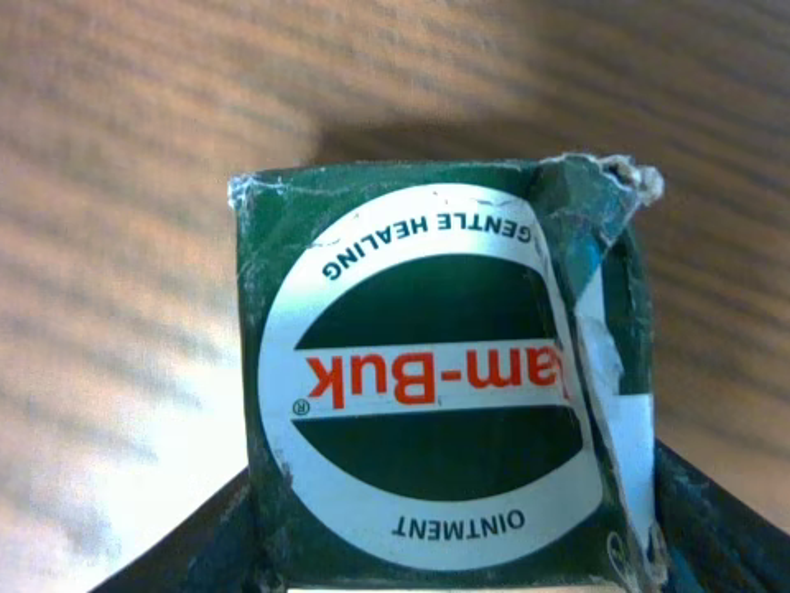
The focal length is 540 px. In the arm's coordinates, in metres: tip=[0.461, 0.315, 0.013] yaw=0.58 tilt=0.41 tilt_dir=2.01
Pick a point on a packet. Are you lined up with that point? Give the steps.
Packet: at (445, 310)
Spot straight below the gripper: (445, 490)
Gap right in the image ≈ -0.002 m
Gap up in the image ≈ 0.034 m
Image right, in the arm's axes = (cos(yaw), sin(yaw)) = (cos(0.58), sin(0.58)) = (0.836, 0.548)
Image up, in the arm's axes = (-sin(yaw), cos(yaw)) = (-0.548, 0.836)
Move = gap right · image right + gap up · image up = -0.002 · (0.836, 0.548) + 0.034 · (-0.548, 0.836) = (-0.020, 0.027) m
Target = tip + move = (0.461, 0.315) + (-0.020, 0.027) = (0.441, 0.342) m
Length of the move = √((-0.020)² + 0.027²) = 0.034 m
Lined up (within 0.02 m)? 0.034 ≥ 0.02, so no
